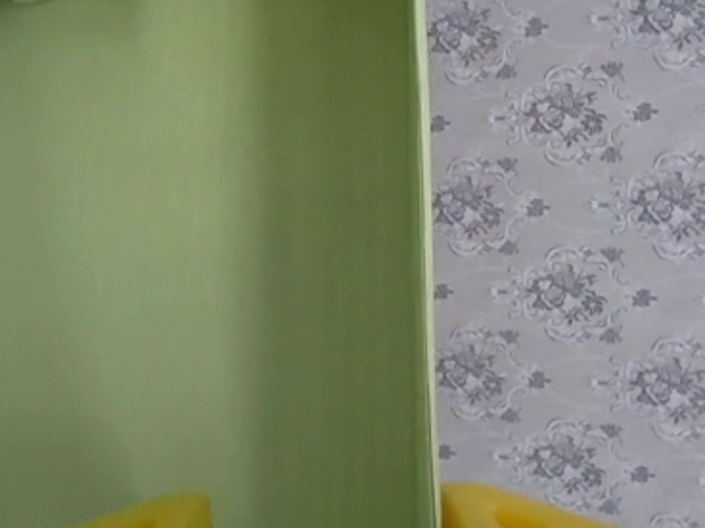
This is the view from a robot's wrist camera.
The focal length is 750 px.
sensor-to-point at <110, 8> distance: 16.2 centimetres
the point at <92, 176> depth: 15.1 centimetres
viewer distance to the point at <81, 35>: 16.1 centimetres
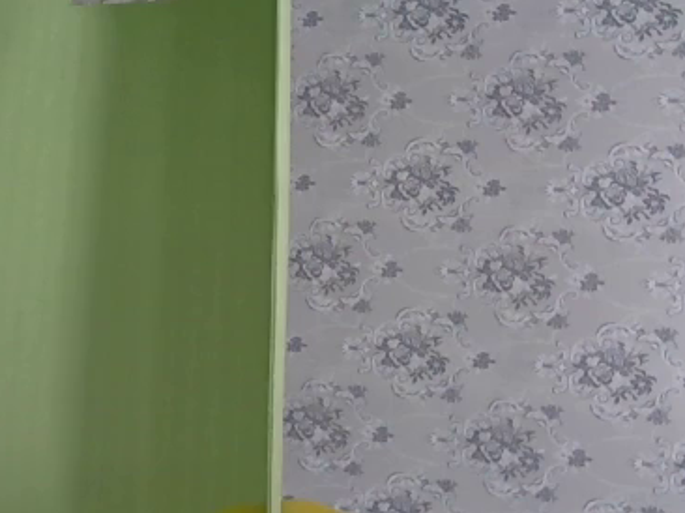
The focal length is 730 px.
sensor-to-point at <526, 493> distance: 50.6 centimetres
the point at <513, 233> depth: 50.3 centimetres
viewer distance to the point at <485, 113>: 50.4 centimetres
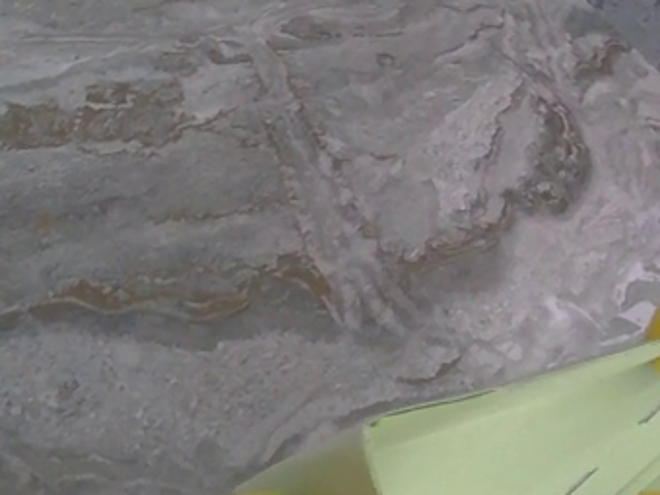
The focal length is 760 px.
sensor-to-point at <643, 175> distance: 53.1 centimetres
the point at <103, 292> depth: 35.9 centimetres
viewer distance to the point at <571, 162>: 51.1 centimetres
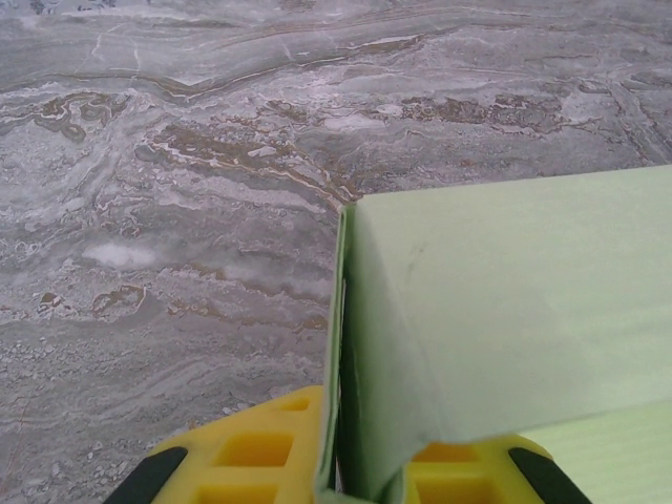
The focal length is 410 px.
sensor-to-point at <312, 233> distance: 21.1 centimetres
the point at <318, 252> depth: 20.5 centimetres
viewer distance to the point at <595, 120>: 29.0 centimetres
